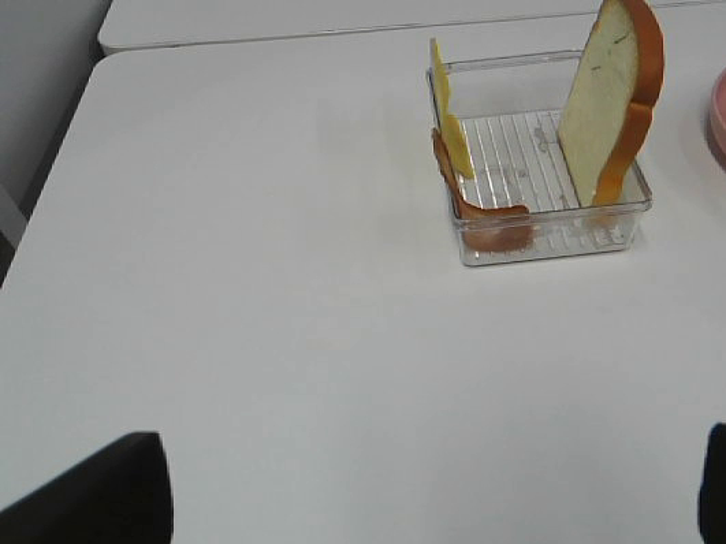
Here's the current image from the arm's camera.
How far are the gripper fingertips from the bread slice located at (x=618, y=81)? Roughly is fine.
0.39 m
